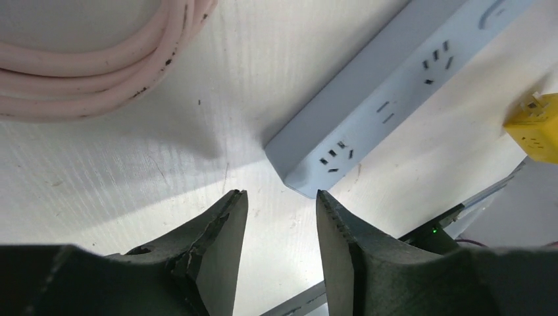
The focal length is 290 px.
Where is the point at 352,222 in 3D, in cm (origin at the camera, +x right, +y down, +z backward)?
(2.3, 2.2, -9.9)

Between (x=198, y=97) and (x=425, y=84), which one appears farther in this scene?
(x=425, y=84)

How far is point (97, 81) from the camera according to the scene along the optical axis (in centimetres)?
9.6

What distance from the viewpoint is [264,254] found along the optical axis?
0.254 m

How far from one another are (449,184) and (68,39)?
1.426 ft

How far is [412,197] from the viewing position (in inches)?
14.02

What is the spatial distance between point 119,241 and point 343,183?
164mm

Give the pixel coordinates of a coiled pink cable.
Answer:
(99, 59)

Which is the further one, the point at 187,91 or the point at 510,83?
the point at 510,83

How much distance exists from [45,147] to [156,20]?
64 mm

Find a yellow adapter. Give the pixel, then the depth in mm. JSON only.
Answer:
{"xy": [534, 125], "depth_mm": 325}

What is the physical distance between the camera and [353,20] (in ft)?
0.470

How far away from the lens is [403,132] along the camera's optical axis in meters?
0.238

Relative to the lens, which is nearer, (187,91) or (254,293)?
(187,91)

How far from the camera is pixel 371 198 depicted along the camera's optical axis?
0.293 meters

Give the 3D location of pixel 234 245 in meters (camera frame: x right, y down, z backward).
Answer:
(-0.021, 0.038, -0.125)

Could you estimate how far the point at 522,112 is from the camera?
348 mm

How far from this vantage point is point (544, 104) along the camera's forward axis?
0.329 meters

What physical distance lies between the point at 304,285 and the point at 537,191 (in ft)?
1.886

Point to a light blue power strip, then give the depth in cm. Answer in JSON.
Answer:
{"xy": [375, 108], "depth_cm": 15.1}
